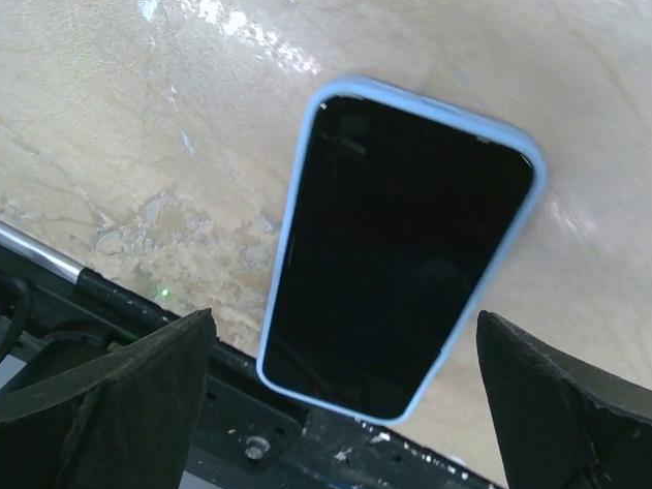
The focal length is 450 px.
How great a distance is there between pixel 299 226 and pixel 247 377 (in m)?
0.107

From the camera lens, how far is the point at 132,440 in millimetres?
100

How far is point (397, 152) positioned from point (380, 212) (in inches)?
0.88

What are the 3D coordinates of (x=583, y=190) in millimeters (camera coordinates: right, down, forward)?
(84, -18, 137)

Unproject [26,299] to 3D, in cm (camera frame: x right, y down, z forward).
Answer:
(-14.7, 2.7, 23.2)

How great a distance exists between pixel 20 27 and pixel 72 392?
0.458ft

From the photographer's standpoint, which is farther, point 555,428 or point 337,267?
point 337,267

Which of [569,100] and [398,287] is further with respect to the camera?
[398,287]

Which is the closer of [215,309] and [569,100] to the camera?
[569,100]

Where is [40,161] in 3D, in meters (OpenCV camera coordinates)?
(-0.117, -0.034, 0.193)

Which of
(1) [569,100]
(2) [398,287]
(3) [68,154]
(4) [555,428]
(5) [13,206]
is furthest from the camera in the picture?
(5) [13,206]

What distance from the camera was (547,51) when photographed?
0.392 feet

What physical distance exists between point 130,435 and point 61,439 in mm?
23

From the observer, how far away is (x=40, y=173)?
0.647ft

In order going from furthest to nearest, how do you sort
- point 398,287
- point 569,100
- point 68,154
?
point 68,154 → point 398,287 → point 569,100

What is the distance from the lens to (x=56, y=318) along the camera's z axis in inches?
9.20

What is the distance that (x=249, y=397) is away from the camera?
232mm

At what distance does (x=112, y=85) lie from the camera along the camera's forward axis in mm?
164

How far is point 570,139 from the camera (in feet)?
0.426

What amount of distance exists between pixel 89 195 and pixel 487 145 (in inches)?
6.40

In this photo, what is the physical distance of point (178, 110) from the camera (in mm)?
163

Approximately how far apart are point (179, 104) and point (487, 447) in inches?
8.28

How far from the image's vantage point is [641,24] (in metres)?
0.110
